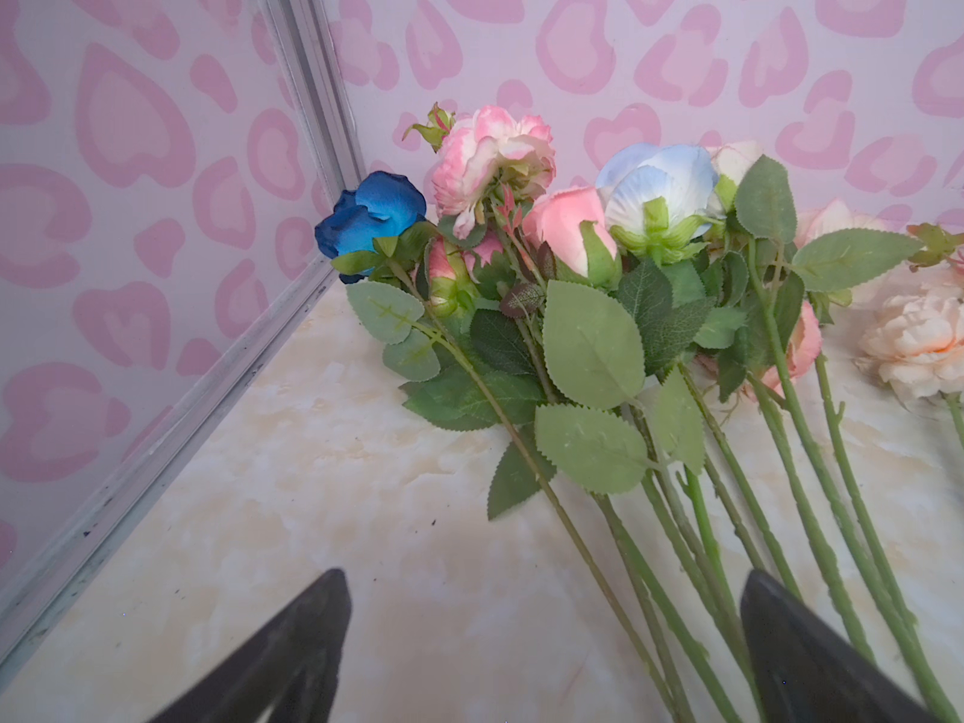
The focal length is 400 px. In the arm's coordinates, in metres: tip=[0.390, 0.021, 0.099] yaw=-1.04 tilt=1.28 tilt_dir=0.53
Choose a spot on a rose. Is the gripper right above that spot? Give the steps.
Rose: at (490, 144)
Going straight down, the gripper lands at: (534, 685)
Error right in the picture ≈ -0.026 m
Error up in the picture ≈ 0.205 m
Picture right, in the arm's axes = (cos(yaw), sin(yaw)) = (cos(-1.04), sin(-1.04)) = (0.506, -0.862)
Picture up, in the arm's axes = (-sin(yaw), cos(yaw)) = (0.862, 0.506)
Move = error right × picture right + error up × picture up = -0.026 × (0.506, -0.862) + 0.205 × (0.862, 0.506) = (0.164, 0.126) m
Target = tip + move = (0.390, 0.021) + (0.164, 0.126) = (0.554, 0.147) m
Distance to move = √(0.164² + 0.126²) = 0.207 m
Lined up (within 0.02 m)? 0.207 ≥ 0.02, so no
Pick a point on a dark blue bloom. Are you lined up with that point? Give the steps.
Dark blue bloom: at (378, 212)
Going straight down, the gripper lands at: (534, 685)
Error right in the picture ≈ -0.097 m
Error up in the picture ≈ 0.206 m
Picture right, in the arm's axes = (cos(yaw), sin(yaw)) = (cos(-1.04), sin(-1.04)) = (0.506, -0.862)
Picture up, in the arm's axes = (-sin(yaw), cos(yaw)) = (0.862, 0.506)
Move = error right × picture right + error up × picture up = -0.097 × (0.506, -0.862) + 0.206 × (0.862, 0.506) = (0.128, 0.188) m
Target = tip + move = (0.390, 0.021) + (0.128, 0.188) = (0.518, 0.209) m
Distance to move = √(0.128² + 0.188²) = 0.227 m
Lined up (within 0.02 m)? 0.227 ≥ 0.02, so no
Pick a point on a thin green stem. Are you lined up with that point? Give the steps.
Thin green stem: at (723, 438)
Going straight down, the gripper lands at: (534, 685)
Error right in the picture ≈ 0.108 m
Error up in the picture ≈ 0.105 m
Picture right, in the arm's axes = (cos(yaw), sin(yaw)) = (cos(-1.04), sin(-1.04)) = (0.506, -0.862)
Picture up, in the arm's axes = (-sin(yaw), cos(yaw)) = (0.862, 0.506)
Move = error right × picture right + error up × picture up = 0.108 × (0.506, -0.862) + 0.105 × (0.862, 0.506) = (0.145, -0.040) m
Target = tip + move = (0.390, 0.021) + (0.145, -0.040) = (0.535, -0.019) m
Distance to move = √(0.145² + (-0.040)²) = 0.150 m
Lined up (within 0.02 m)? 0.150 ≥ 0.02, so no
